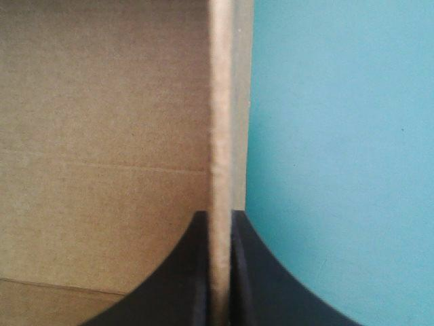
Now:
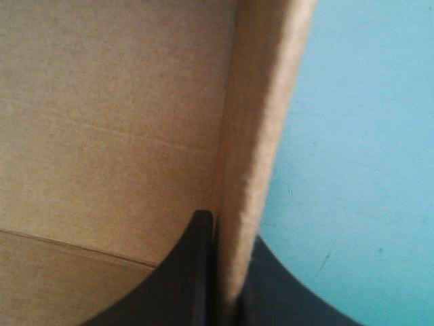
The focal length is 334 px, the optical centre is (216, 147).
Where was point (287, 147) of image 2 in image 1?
[283, 239]
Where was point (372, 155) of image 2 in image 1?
[358, 252]
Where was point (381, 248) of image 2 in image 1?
out of view
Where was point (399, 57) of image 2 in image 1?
[378, 169]
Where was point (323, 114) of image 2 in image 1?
[314, 213]
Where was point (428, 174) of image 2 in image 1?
[410, 274]
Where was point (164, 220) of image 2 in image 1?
hidden
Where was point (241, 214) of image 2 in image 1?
moved
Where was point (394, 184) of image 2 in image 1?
[379, 280]
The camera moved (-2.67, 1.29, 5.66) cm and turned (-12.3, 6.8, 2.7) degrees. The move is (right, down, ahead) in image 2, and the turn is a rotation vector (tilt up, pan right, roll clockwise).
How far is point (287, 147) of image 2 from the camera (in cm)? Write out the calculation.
In image 1: (283, 239)
Lens distortion: small
Corrected for the turn = (283, 239) rotated by (12.3, -6.8, -2.7) degrees = (243, 162)
Shift in x = 243 - 287 = -44 px
Pixels from centre = 243 - 216 = 27 px
Depth = (focal length * move right - pixels from centre * move ahead) / shift = (334 * (-2.67) - 27 * 5.66) / (-44) = (-891.78 - 152.82) / (-44) = -1044.6 / (-44) = 23.7 cm
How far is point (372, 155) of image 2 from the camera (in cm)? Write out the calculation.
In image 1: (358, 252)
Lens distortion: small
Corrected for the turn = (358, 252) rotated by (12.3, -6.8, -2.7) degrees = (311, 169)
Shift in x = 311 - 372 = -61 px
Pixels from centre = 311 - 216 = 95 px
Depth = (focal length * move right - pixels from centre * move ahead) / shift = (334 * (-2.67) - 95 * 5.66) / (-61) = (-891.78 - 537.7) / (-61) = -1429.48 / (-61) = 23.4 cm
